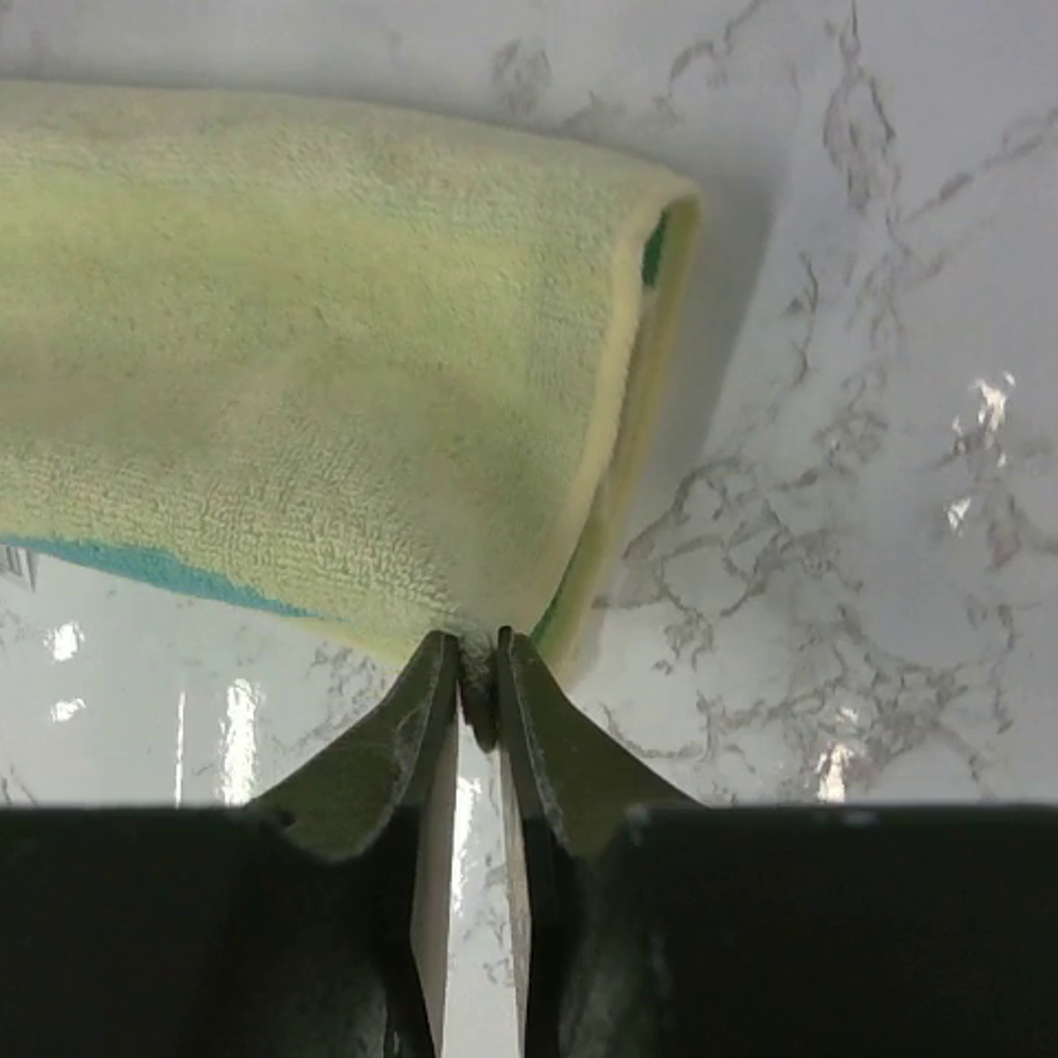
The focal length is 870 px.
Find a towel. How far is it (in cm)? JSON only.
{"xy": [311, 362], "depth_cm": 18.5}
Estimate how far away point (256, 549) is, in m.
0.159
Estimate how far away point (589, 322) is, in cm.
16.0
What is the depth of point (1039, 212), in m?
0.143
